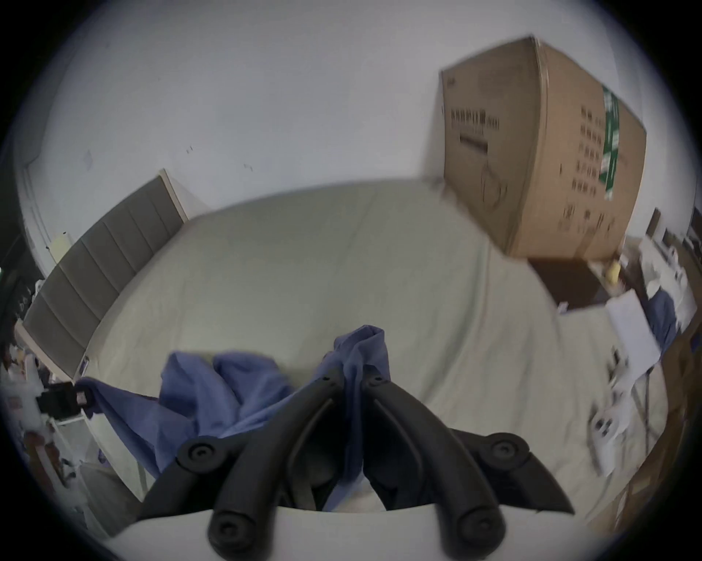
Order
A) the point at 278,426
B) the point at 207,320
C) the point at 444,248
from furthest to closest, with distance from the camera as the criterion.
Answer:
1. the point at 444,248
2. the point at 207,320
3. the point at 278,426

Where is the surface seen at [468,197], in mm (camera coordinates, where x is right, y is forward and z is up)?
(397, 596, 281)

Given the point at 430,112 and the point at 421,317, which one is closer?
the point at 421,317

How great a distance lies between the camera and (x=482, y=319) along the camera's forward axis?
0.994 ft

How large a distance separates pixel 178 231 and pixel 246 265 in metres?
0.876

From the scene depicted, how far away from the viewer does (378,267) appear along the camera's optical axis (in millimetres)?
430

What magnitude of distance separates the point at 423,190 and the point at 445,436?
0.813 meters

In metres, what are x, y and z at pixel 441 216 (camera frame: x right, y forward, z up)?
(0.268, 0.558, 0.191)

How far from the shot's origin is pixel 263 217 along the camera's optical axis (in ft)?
2.389

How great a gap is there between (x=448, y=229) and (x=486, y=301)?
246 mm

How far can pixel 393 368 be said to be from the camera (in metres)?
0.274

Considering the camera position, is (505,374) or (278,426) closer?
(278,426)

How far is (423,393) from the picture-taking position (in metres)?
0.241

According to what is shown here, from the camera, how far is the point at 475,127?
1.411 ft

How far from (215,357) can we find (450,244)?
0.554 m

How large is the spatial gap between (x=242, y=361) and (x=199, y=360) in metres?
0.086

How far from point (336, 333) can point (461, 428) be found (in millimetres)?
236

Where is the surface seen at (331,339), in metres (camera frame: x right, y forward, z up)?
(-0.031, 0.323, -0.094)

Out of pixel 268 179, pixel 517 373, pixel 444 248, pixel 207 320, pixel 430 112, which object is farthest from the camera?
pixel 268 179

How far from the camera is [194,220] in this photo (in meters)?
0.970

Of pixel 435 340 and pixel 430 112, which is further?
pixel 430 112

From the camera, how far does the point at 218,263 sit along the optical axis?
54.1 centimetres

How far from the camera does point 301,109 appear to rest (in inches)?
26.42
